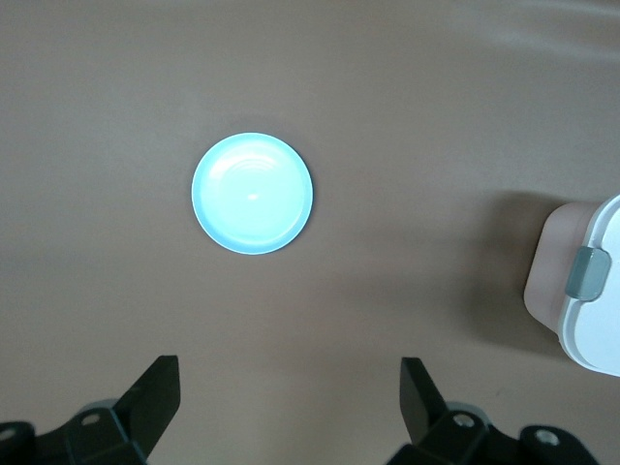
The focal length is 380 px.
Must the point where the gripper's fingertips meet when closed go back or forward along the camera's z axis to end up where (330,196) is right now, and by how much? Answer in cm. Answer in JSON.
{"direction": "forward", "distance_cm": 43.0}

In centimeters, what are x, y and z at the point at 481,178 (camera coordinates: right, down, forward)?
(26.7, -9.2, 59.1)

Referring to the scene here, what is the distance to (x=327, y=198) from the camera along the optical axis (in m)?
0.59

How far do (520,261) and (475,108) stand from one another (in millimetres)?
255

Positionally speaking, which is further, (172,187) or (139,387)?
(172,187)

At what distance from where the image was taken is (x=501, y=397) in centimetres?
63.8

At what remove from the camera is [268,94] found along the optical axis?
57.4 cm

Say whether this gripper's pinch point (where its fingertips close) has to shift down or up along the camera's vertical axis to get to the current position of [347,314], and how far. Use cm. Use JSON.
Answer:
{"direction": "down", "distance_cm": 6.6}

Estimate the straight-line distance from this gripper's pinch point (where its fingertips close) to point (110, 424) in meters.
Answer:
0.08

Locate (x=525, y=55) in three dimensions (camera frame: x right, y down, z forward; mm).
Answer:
(324, -276, 567)

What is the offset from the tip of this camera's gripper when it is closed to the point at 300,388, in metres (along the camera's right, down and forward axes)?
(-0.011, 0.196, 0.471)

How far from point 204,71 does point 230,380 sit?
500 mm

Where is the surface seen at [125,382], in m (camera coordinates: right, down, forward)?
(-0.319, 0.247, 0.633)

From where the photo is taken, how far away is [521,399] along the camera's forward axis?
63.9 cm

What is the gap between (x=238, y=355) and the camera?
0.63 metres

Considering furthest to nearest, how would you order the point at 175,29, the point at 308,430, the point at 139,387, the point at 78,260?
1. the point at 308,430
2. the point at 78,260
3. the point at 175,29
4. the point at 139,387

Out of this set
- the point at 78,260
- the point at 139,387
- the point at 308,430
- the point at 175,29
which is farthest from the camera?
the point at 308,430

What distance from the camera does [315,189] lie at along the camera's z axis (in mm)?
593

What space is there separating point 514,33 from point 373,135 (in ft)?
0.85

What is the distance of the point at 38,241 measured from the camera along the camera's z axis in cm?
60.2

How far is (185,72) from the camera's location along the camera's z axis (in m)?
0.57

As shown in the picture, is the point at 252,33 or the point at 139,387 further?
the point at 252,33

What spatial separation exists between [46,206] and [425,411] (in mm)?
674

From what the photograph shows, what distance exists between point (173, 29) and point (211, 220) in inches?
11.52

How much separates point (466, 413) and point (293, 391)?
22.59 inches

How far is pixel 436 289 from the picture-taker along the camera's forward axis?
2.013 ft

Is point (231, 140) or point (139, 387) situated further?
point (231, 140)
